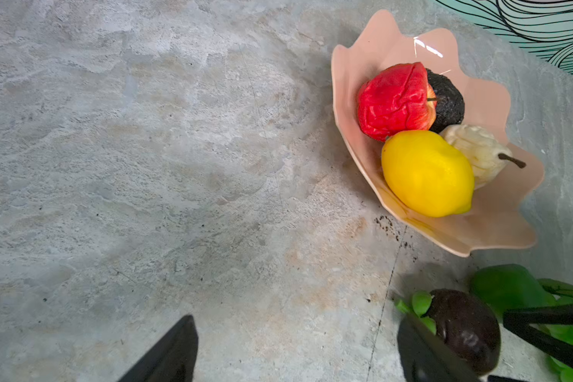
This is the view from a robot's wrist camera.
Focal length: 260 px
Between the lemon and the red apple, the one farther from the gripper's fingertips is the red apple.
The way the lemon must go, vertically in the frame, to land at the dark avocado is up.
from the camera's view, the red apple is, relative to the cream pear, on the left.
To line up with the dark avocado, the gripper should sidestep right.
